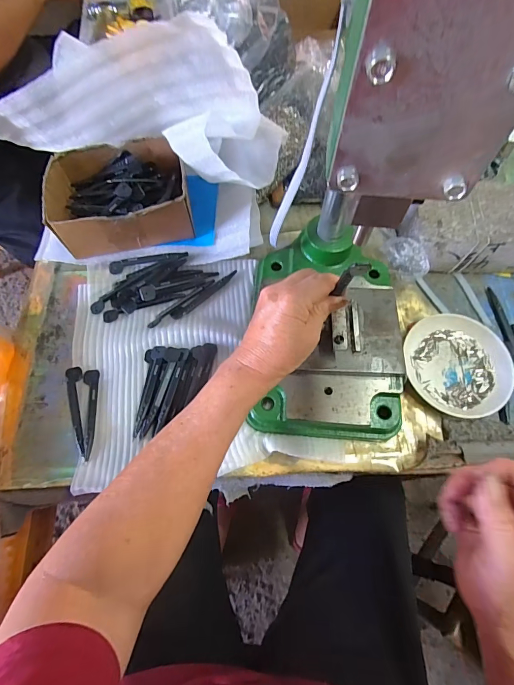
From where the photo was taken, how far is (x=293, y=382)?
382 mm

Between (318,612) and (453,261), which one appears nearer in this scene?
(318,612)

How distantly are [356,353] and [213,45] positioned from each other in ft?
1.08

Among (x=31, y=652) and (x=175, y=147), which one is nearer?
(x=31, y=652)

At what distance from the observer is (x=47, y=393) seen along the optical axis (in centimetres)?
40.9

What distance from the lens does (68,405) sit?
402 mm

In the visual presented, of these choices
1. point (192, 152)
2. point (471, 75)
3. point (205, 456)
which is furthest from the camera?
point (192, 152)

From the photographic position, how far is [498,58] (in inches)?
5.47

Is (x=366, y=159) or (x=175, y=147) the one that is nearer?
(x=366, y=159)

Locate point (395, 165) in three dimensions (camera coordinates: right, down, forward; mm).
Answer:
(70, -90, 186)

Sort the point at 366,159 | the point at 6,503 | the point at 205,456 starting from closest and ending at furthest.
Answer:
1. the point at 366,159
2. the point at 205,456
3. the point at 6,503

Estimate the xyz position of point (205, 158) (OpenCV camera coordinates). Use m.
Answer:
(-0.058, -0.205, 0.409)

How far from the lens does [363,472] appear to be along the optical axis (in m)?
0.38

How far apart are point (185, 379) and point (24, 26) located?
0.56m

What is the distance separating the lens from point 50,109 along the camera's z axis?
426 millimetres

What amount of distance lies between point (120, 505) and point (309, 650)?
0.28 metres

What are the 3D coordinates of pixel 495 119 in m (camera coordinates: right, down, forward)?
(0.103, -0.097, 0.159)

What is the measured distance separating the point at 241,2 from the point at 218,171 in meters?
0.17

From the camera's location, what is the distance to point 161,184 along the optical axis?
18.35 inches

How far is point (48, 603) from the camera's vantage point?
21.8cm

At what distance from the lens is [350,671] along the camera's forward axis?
36.0 centimetres

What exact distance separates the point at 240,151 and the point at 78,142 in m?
0.21

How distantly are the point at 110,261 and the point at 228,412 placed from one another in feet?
0.94
